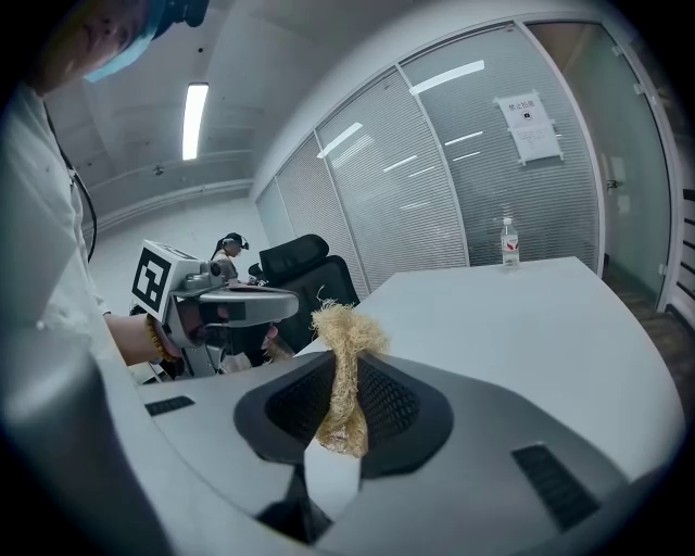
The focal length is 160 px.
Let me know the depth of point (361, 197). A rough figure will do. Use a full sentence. The distance between the camera and point (361, 197) comes out to 5 ft.
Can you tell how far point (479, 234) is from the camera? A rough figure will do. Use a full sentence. Along the camera's viewing axis, point (479, 234) is 3 ft out.
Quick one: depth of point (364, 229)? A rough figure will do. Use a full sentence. From the viewpoint of this photo, point (364, 229) is 5 ft away.
